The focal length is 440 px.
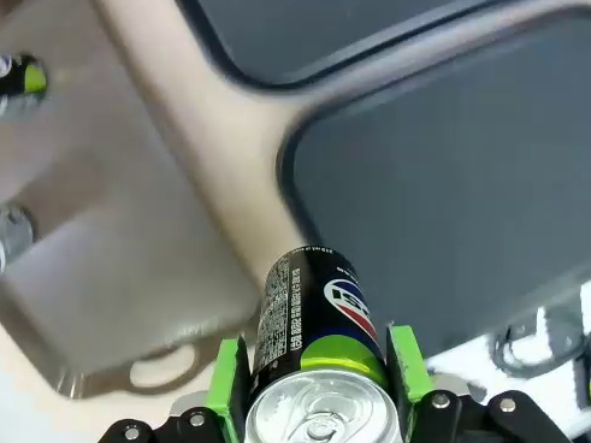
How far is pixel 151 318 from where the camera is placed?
1.303 ft

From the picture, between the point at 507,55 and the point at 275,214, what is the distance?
0.756ft

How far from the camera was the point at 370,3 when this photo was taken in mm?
290

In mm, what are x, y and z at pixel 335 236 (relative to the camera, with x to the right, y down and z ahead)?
(33, 12, 362)

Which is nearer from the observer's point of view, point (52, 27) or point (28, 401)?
point (52, 27)

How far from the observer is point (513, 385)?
62.4 centimetres

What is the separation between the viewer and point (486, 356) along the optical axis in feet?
1.959

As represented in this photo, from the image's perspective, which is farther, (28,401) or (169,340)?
(28,401)

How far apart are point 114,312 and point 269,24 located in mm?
298

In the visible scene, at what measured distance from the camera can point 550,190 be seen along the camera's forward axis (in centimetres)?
34.3

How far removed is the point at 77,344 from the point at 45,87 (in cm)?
26.8

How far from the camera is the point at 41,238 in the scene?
0.367 metres

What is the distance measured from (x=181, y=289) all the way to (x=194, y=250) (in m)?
0.042

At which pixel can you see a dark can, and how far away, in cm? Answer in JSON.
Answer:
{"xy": [313, 320], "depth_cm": 15.3}

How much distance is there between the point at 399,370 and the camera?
0.132 meters

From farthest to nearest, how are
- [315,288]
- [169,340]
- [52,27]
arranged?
[169,340] → [52,27] → [315,288]

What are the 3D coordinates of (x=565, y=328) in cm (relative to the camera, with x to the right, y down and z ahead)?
(41.6, 16.2, 56.9)

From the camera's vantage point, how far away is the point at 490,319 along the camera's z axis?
0.395m
